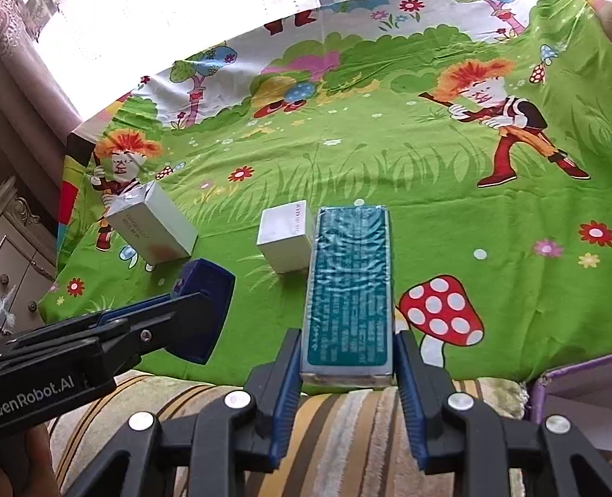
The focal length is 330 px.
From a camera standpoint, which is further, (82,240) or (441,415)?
(82,240)

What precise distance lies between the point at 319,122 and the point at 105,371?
43.0cm

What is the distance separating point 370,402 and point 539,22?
50.2cm

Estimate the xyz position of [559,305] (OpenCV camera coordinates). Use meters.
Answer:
(0.167, 0.038, 0.171)

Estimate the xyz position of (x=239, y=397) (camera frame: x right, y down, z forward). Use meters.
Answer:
(-0.018, 0.039, 0.080)

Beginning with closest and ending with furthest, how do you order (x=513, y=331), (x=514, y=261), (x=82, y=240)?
(x=513, y=331)
(x=514, y=261)
(x=82, y=240)

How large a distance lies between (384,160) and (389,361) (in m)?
0.278

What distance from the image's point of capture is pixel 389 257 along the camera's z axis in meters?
0.118

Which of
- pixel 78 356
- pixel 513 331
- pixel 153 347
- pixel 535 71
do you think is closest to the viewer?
pixel 78 356

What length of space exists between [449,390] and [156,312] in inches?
4.62

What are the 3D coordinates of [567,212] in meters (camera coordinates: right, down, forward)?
(0.214, -0.031, 0.211)

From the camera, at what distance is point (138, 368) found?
0.280 metres

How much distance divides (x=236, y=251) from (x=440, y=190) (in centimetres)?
20.6

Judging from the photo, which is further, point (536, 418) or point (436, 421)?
point (536, 418)

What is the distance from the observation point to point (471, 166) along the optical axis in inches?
11.19

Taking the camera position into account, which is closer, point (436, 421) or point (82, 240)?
point (436, 421)

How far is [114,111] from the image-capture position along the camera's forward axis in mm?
541

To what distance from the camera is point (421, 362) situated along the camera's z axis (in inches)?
3.65

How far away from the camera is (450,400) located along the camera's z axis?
73 mm

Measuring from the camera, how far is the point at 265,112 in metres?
0.535

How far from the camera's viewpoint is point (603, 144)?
20.5 cm

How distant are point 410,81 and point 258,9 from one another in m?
0.390

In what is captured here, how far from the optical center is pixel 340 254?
122mm
